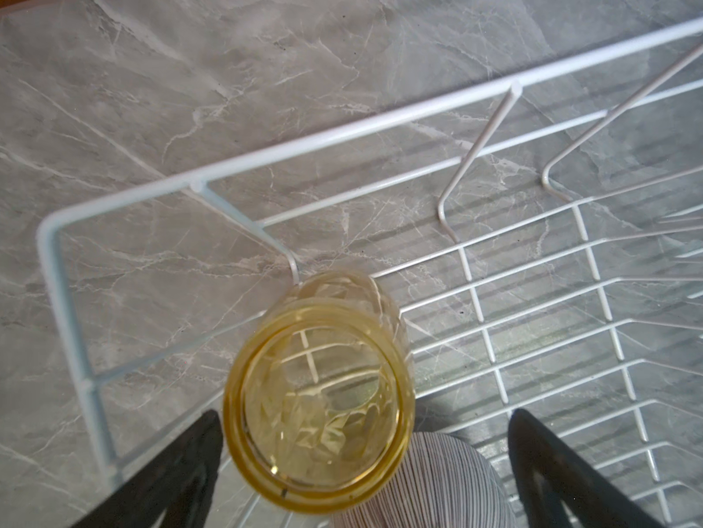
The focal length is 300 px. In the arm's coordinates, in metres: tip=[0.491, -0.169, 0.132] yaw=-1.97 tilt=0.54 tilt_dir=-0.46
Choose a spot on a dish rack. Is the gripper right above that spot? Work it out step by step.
Dish rack: at (680, 508)
Spot straight below the gripper: (363, 425)
Error right in the image ~ 0.233 m
Error up in the image ~ -0.111 m
Image right, in the arm's axes = (cos(yaw), sin(yaw)) = (cos(-1.97), sin(-1.97)) = (-0.389, -0.921)
Image up, in the arm's axes = (-sin(yaw), cos(yaw)) = (0.921, -0.389)
Move = error right * image right + error up * image up = 0.233 * (-0.389, -0.921) + (-0.111) * (0.921, -0.389) = (-0.193, -0.171) m
Goal = tip + move = (0.491, -0.169) + (-0.193, -0.171) = (0.298, -0.340) m
Length of the move = sqrt((-0.193)**2 + (-0.171)**2) = 0.258 m
Lined up (within 0.02 m)? 0.258 >= 0.02, so no
